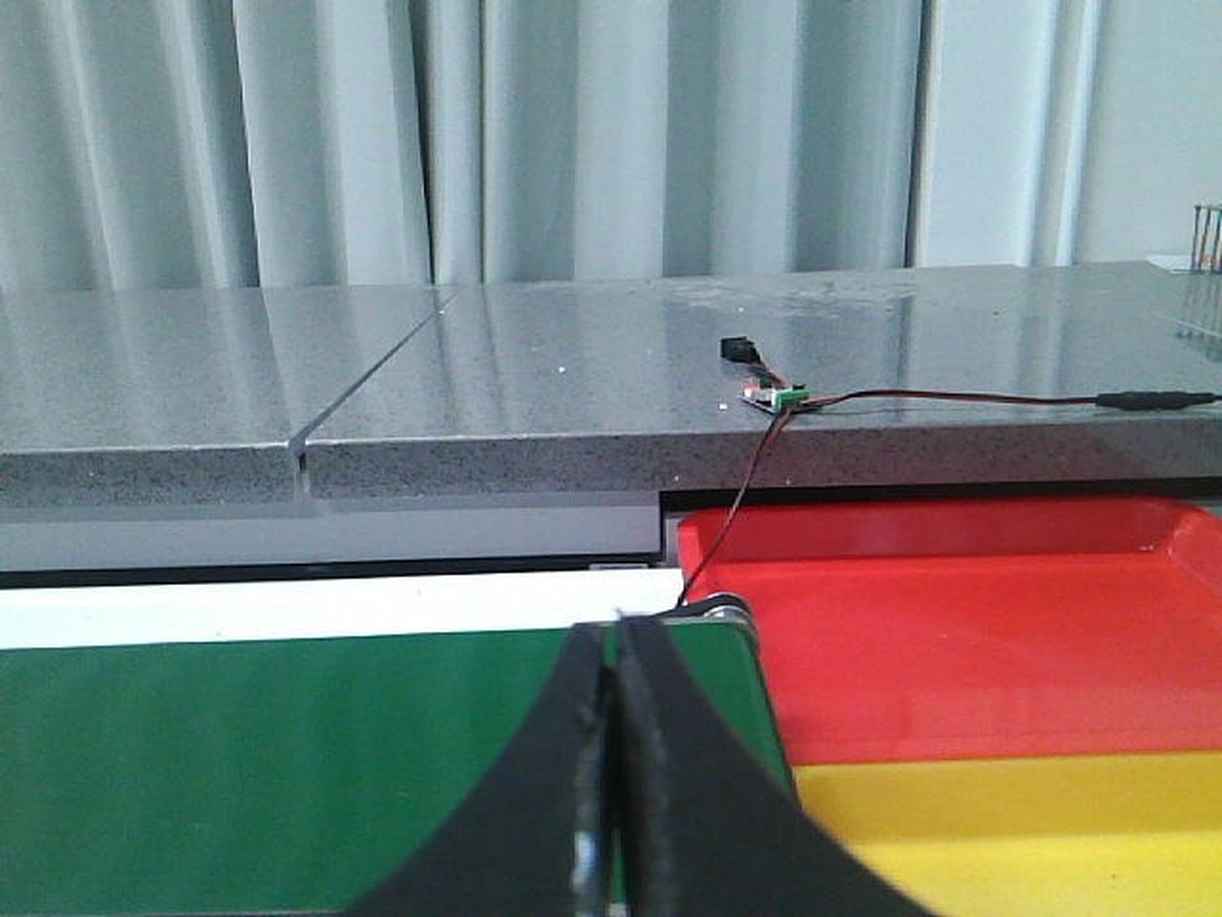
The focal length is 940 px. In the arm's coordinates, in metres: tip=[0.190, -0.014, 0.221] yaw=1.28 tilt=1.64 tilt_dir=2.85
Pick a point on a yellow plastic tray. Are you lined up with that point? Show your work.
Yellow plastic tray: pixel (1110, 835)
Going straight down, the gripper lands: below the image
Offset right in the image ≈ 0.186 m
Offset up in the image ≈ 0.209 m
Image right, in the arm's axes = (cos(yaw), sin(yaw)) = (cos(1.28), sin(1.28)) = (0.287, 0.958)
Image up, in the arm's axes = (-sin(yaw), cos(yaw)) = (-0.958, 0.287)
Move = offset right × image right + offset up × image up = 0.186 × (0.287, 0.958) + 0.209 × (-0.958, 0.287) = (-0.147, 0.238) m
Target = tip + move = (0.190, -0.014) + (-0.147, 0.238) = (0.043, 0.224) m
Distance to move = √((-0.147)² + 0.238²) = 0.280 m
Lined up (within 0.02 m)? 0.280 ≥ 0.02, so no
